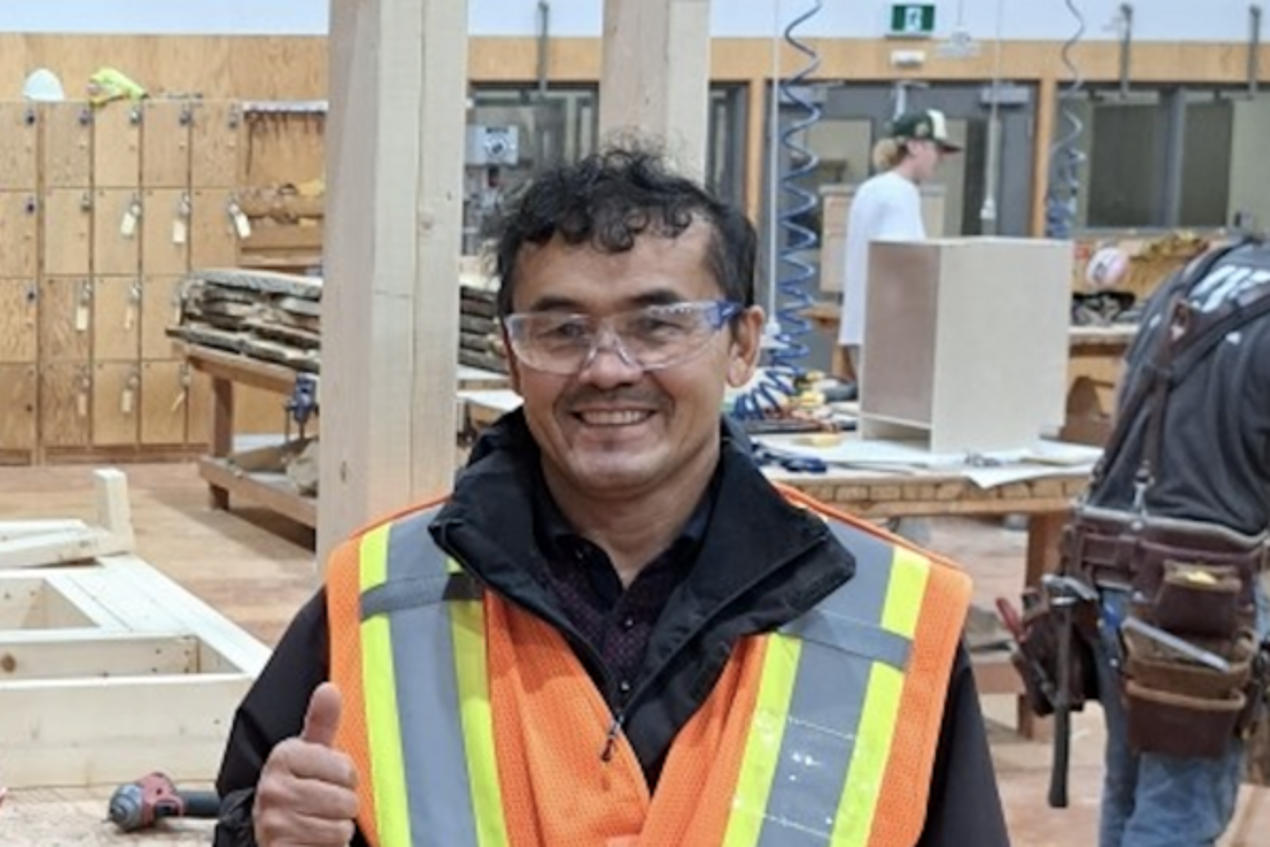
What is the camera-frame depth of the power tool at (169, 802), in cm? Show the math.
Opposite edges: (107, 812), (217, 794)
True size across the view ~ 14.5 cm
Apparent size = sqrt((217 - 107)**2 + (812 - 794)**2) = 111 px
Focal length ~ 2440 px
Distance from the camera = focal length * true size / apparent size = 2440 * 14.5 / 111 = 318.7 cm
